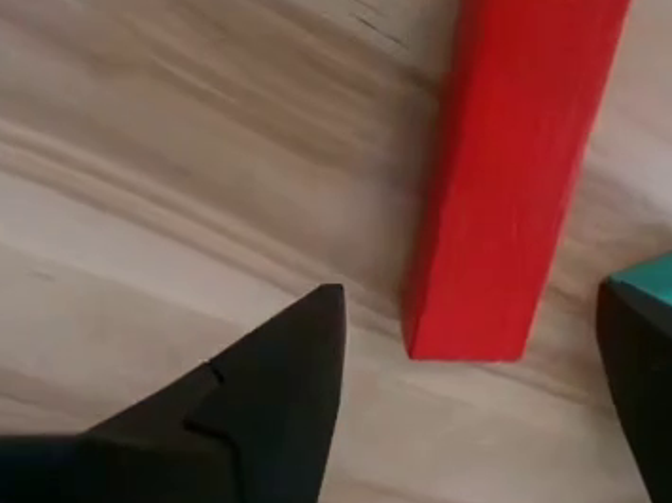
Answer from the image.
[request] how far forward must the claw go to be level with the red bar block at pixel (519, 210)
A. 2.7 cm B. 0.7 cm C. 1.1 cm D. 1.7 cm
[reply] A
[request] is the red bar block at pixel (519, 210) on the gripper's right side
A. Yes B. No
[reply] A
